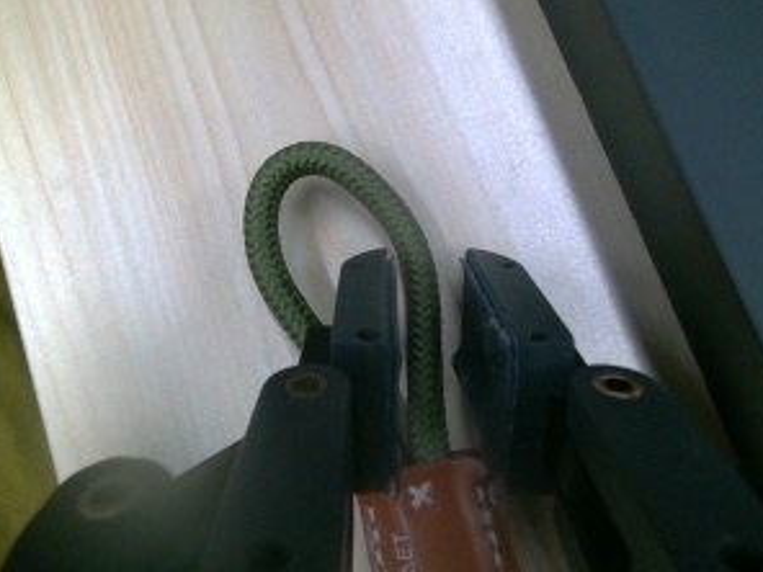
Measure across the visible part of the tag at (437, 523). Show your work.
Actual span ≈ 2.0 cm
Endpoints: (367, 540), (498, 510)
Span in pixels = √((498 - 367)² + (540 - 510)²) = 134 px
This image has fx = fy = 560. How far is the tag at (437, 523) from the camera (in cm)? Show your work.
Distance = focal length · actual span / span in pixels = 560 · 2.0 / 134 = 8.4 cm
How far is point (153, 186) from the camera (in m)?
0.13
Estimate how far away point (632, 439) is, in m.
0.06
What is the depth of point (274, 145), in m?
0.12
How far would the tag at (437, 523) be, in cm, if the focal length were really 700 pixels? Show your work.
Distance = focal length · actual span / span in pixels = 700 · 2.0 / 134 = 10.4 cm
